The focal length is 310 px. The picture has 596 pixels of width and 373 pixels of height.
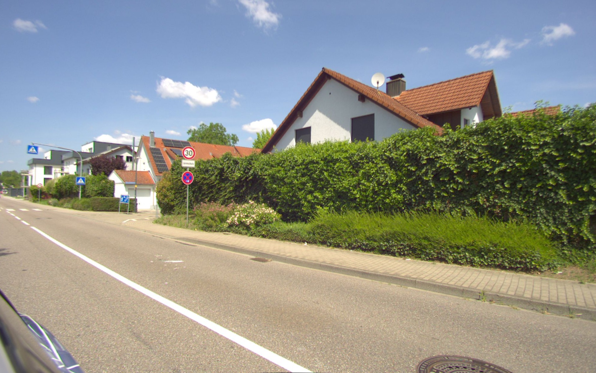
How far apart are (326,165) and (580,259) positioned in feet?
20.3

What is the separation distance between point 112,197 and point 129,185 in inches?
113

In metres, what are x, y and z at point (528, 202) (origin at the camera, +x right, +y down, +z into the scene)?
(5.04, 0.36, 6.63)

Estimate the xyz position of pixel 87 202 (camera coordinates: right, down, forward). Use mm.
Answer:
(-19443, 1558, 29283)

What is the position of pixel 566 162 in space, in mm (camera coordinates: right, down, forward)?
(5368, -440, 6099)

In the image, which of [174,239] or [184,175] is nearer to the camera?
[174,239]

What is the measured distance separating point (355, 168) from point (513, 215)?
13.4ft

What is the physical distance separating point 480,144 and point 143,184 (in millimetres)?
32399

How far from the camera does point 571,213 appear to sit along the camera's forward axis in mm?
6120

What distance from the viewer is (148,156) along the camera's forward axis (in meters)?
34.8

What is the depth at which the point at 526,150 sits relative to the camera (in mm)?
6525

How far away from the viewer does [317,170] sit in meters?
9.89

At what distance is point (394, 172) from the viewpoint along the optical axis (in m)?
8.55

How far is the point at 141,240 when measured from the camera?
35.5ft

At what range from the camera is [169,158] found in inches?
1416

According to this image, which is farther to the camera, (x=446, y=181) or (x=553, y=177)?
(x=446, y=181)

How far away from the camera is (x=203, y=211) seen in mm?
13422

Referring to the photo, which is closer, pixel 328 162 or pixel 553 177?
pixel 553 177

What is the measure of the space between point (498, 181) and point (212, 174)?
1145 cm

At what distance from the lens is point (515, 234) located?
6184 millimetres

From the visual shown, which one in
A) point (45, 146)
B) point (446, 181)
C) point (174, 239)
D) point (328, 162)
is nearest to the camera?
point (446, 181)

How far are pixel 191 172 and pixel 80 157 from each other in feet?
252

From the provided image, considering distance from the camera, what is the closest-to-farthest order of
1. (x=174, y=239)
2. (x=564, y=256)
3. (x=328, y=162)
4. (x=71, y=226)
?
(x=564, y=256) < (x=328, y=162) < (x=174, y=239) < (x=71, y=226)
